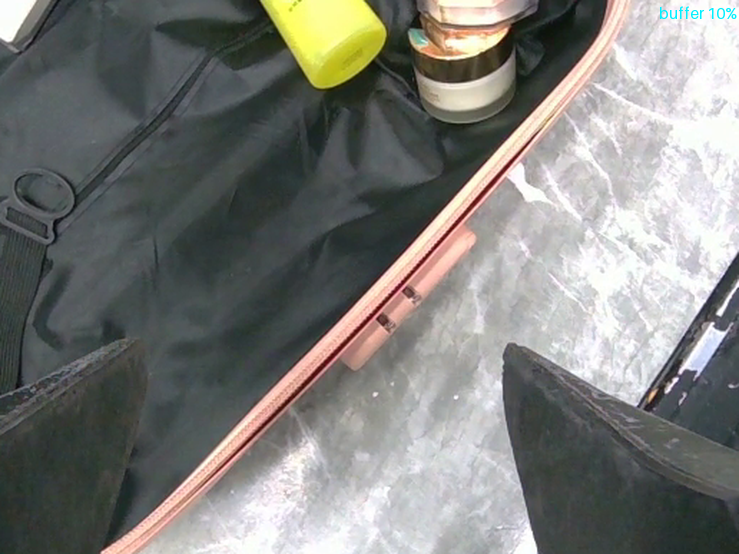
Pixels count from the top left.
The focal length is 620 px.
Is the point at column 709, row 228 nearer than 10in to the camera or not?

nope

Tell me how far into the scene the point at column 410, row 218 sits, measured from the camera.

approx. 13.4in

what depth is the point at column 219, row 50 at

approx. 14.9in

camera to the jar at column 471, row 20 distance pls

approx. 12.5in

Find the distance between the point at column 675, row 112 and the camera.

approx. 14.7in

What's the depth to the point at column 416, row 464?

approx. 13.3in

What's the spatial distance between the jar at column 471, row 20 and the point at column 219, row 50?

approx. 6.2in

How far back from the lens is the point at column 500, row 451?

approx. 13.2in

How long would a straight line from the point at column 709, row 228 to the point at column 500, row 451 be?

approx. 6.9in

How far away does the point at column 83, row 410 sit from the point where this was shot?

approx. 4.4in

